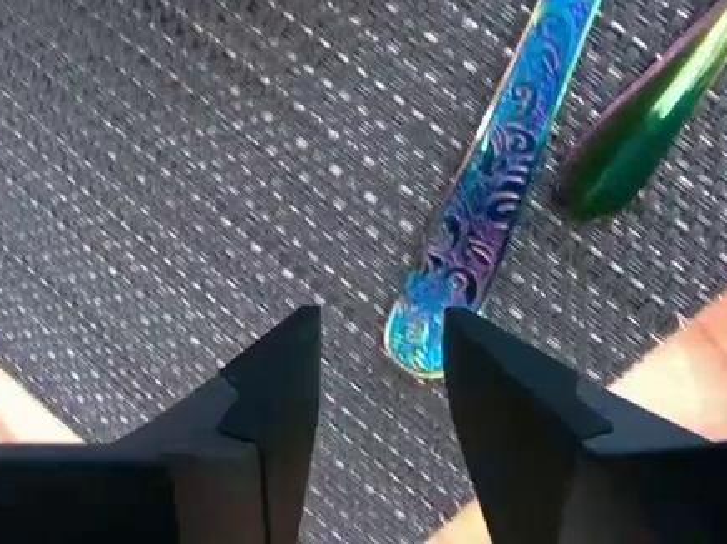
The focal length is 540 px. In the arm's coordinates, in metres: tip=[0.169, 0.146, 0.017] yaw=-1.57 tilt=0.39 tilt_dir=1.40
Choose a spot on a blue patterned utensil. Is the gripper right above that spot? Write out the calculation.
Blue patterned utensil: at (506, 195)
Going straight down, the gripper lands at: (425, 302)
Gap right in the image: about 0.016 m
Gap up in the image: about 0.027 m
Image right, in the arm's axes = (cos(yaw), sin(yaw)) = (cos(-1.57), sin(-1.57)) = (0.001, -1.000)
Image up, in the arm's axes = (-sin(yaw), cos(yaw)) = (1.000, 0.001)
Move = gap right * image right + gap up * image up = 0.016 * (0.001, -1.000) + 0.027 * (1.000, 0.001) = (0.027, -0.016) m
Target = tip + move = (0.169, 0.146) + (0.027, -0.016) = (0.196, 0.130) m
Distance to move = sqrt(0.027^2 + (-0.016)^2) = 0.031 m
Lined up (within 0.02 m)? 0.031 >= 0.02, so no
